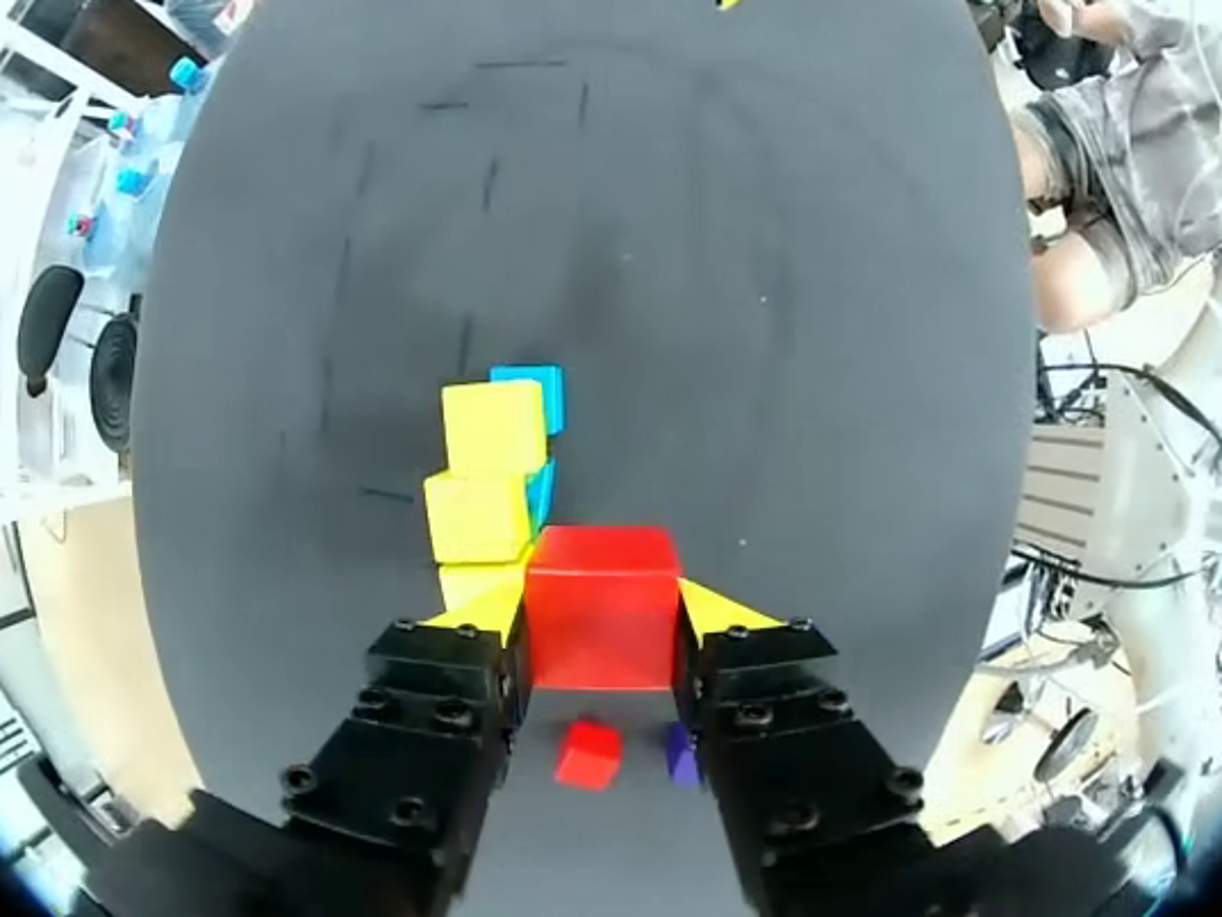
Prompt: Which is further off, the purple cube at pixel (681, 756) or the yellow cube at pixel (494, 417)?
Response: The purple cube.

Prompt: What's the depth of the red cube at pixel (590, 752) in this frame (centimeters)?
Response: 21.5 centimeters.

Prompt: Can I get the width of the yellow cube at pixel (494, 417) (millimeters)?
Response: 33 millimeters.

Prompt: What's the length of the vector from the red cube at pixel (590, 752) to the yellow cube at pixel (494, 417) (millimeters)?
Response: 201 millimeters.

